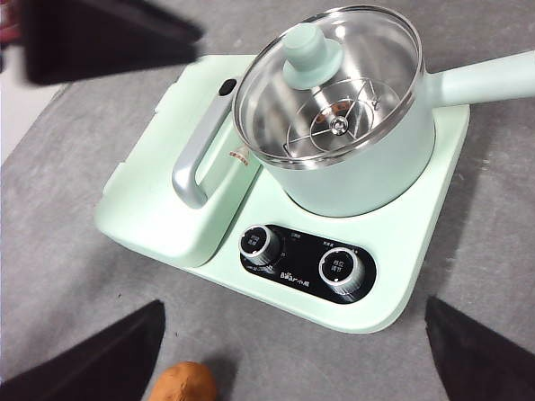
The axial distance from the jaws to the lid at (328, 87) is 211 mm.
To line the gripper up with the lid at (328, 87), it needs to move 25 mm right.
Centering the claw on the potato means moving it 97 mm left and 202 mm down.
The forward offset of the potato from the gripper's fingertips along the gripper's axis is 166 mm.
